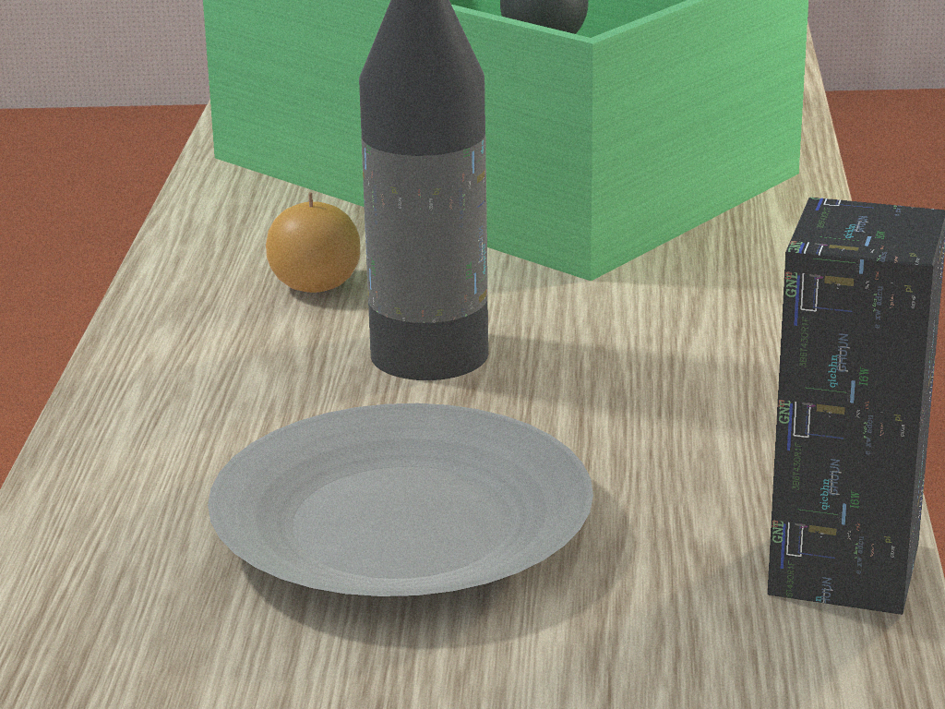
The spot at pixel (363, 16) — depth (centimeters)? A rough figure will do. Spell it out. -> one hundred fifty-two centimetres
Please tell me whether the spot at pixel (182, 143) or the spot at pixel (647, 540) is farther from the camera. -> the spot at pixel (182, 143)
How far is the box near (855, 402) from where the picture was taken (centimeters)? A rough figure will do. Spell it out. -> one hundred three centimetres
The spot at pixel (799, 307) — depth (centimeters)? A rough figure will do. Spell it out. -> one hundred two centimetres
